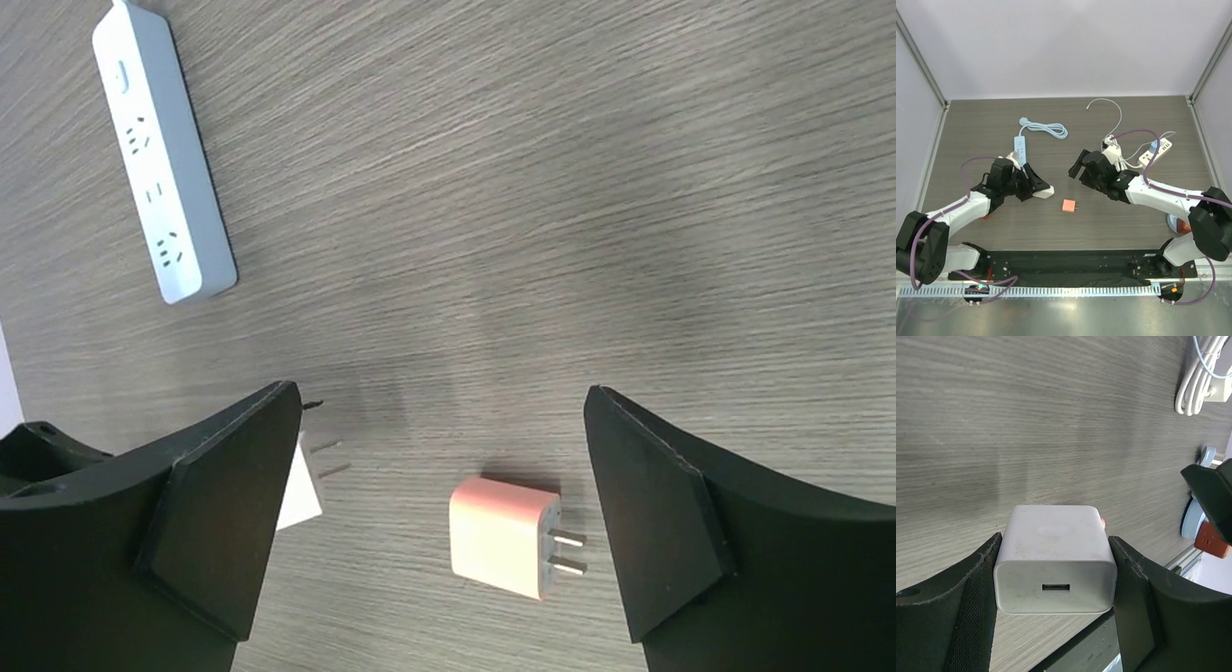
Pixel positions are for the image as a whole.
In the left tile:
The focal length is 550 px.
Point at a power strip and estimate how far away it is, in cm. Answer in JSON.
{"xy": [161, 174], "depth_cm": 31.4}
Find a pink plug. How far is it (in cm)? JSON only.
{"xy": [504, 535], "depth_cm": 22.5}
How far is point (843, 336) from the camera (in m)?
0.18
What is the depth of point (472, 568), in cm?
23.6
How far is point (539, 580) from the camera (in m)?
0.22
